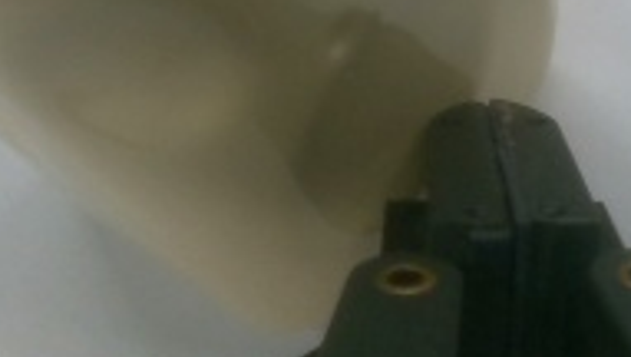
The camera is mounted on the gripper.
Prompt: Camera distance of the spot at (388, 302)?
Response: about 6.6 centimeters

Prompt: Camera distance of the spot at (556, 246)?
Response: about 7.5 centimeters

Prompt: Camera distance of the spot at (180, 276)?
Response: about 14.3 centimeters

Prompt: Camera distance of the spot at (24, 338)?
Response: about 14.4 centimeters

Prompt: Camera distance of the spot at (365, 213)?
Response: about 9.8 centimeters

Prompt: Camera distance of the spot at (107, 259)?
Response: about 14.8 centimeters

